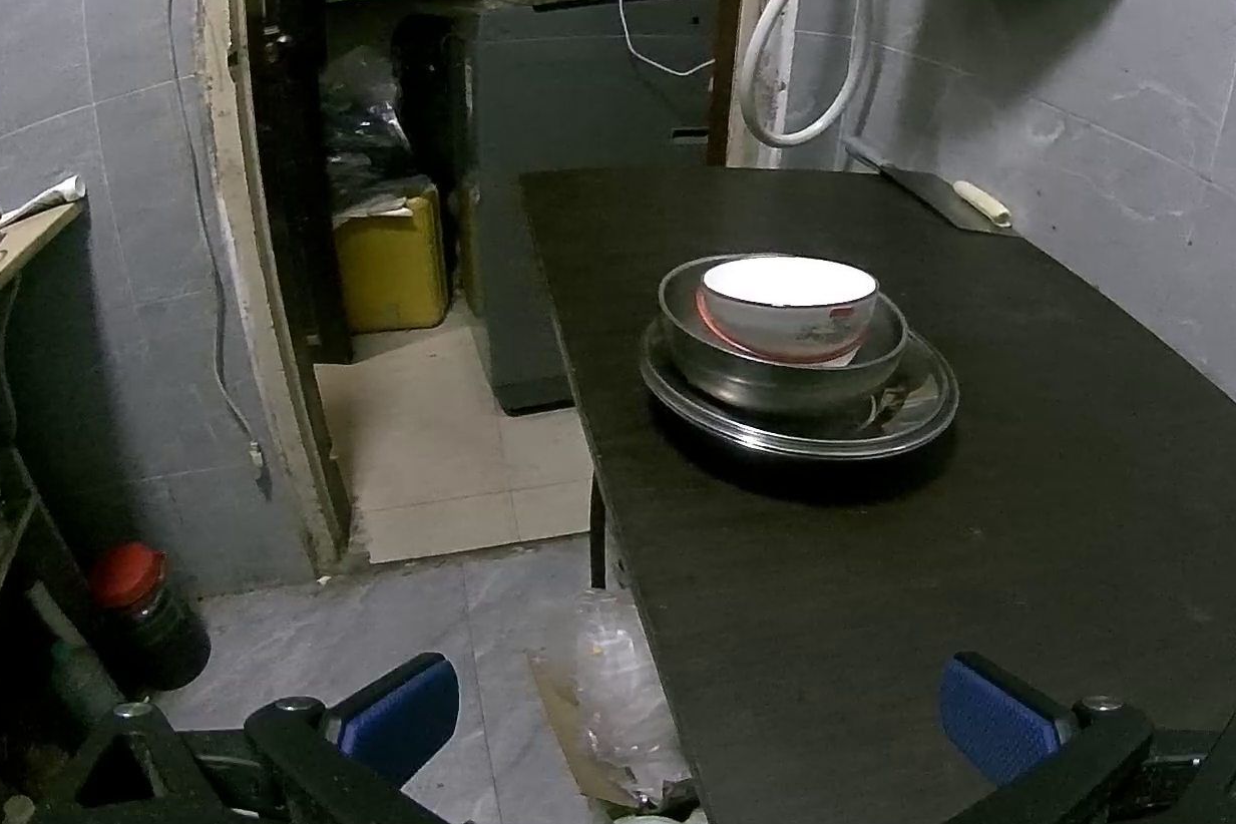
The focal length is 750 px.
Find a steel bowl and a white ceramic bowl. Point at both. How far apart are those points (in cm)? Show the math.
Steel bowl: at (749, 383), depth ≈ 33.9 cm
White ceramic bowl: at (777, 306), depth ≈ 33.2 cm
Gap across the image ≈ 3.7 cm
Depth gap = 33.9 - 33.2 = 0.7 cm
Distance = √(gap across the image² + depth gap²) = √(3.7² + 0.7²) = 3.8 cm
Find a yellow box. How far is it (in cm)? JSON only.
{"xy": [392, 257], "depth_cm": 170.4}
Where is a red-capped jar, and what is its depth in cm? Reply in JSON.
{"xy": [158, 623], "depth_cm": 94.1}
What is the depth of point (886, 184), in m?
0.774
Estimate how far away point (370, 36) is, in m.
1.587
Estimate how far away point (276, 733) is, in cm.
8.2
